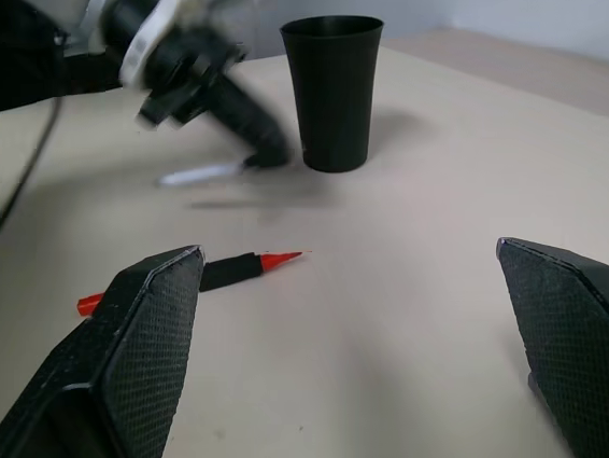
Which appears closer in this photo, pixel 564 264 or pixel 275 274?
pixel 564 264

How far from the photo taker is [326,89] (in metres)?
0.324

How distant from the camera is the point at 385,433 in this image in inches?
7.15

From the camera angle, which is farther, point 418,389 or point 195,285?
point 418,389

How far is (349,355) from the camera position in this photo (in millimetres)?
216

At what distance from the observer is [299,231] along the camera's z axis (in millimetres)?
310

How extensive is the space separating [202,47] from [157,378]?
22.5 cm

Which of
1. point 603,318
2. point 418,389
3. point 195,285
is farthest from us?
point 418,389

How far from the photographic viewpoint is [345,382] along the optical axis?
0.204 metres

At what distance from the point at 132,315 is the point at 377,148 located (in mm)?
369

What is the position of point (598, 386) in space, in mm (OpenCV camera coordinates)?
(46, 25, 65)

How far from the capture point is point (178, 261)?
3.40 inches

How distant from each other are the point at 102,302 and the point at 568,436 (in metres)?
0.082

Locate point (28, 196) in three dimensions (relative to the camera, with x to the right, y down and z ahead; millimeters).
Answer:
(-249, -29, 384)

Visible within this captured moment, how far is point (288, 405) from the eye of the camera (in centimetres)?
19.7

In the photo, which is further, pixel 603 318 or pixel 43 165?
pixel 43 165

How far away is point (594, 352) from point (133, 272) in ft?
0.255

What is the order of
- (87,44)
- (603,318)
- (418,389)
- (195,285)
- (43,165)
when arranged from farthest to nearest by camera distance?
1. (43,165)
2. (87,44)
3. (418,389)
4. (195,285)
5. (603,318)

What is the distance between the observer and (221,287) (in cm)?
26.4

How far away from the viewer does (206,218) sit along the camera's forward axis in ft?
1.087

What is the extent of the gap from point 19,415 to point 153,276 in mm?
28

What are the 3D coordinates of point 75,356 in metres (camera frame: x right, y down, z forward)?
(-0.032, 0.018, 0.059)
